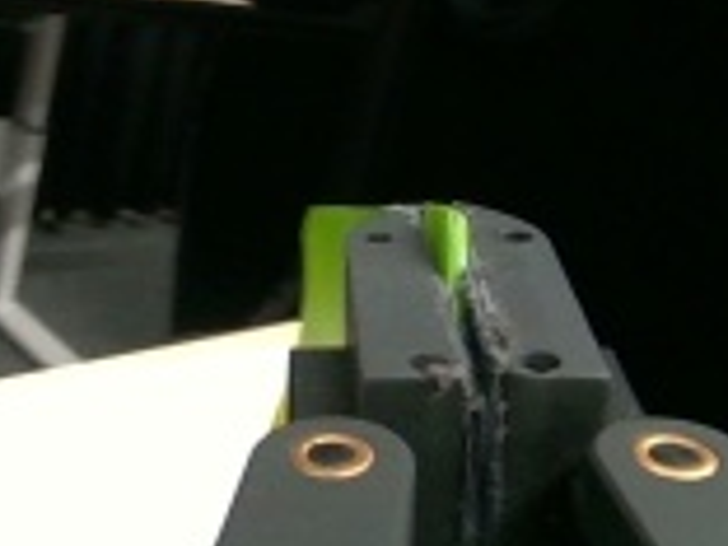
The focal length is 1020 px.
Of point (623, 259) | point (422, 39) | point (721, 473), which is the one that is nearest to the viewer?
point (721, 473)

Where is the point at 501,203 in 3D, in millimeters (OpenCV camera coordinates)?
(223, -115, 1646)

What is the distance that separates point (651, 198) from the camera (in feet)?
4.852

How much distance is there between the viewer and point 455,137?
1.697m

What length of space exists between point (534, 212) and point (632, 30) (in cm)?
31.6

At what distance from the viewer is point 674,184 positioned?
4.767 ft

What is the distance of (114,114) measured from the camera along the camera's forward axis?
240.5 cm

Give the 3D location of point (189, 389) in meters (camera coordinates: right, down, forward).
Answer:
(-0.103, 0.068, 0.601)

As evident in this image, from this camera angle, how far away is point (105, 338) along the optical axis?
6.617 feet

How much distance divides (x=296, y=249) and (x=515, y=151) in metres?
0.429

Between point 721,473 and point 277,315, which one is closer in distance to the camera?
point 721,473

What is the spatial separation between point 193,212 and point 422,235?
5.285 ft

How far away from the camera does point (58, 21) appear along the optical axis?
1.762 metres

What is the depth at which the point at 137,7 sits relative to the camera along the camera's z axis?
4.409 feet

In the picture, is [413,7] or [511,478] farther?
[413,7]

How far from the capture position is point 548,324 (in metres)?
0.087

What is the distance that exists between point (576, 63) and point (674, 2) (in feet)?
0.570

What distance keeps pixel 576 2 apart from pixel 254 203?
620mm

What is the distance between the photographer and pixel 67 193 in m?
2.429

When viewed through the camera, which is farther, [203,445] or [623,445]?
[203,445]

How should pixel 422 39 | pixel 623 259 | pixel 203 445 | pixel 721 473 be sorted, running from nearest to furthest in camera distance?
pixel 721 473 < pixel 203 445 < pixel 623 259 < pixel 422 39

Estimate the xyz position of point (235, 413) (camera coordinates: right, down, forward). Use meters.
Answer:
(-0.075, 0.081, 0.594)

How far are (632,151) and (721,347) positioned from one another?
12.13 inches
